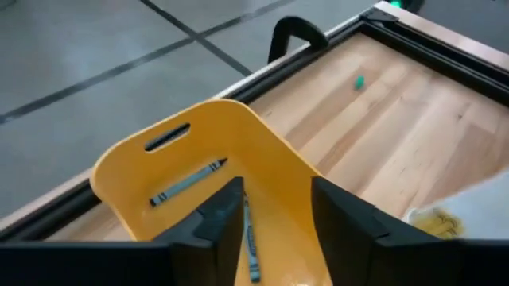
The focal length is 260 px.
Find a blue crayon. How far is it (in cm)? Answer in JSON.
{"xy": [212, 167], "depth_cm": 28.7}
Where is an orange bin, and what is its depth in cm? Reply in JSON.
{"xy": [216, 131], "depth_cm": 26.8}
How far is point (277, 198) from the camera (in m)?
0.269
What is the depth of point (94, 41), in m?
1.785
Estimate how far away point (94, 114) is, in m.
1.390
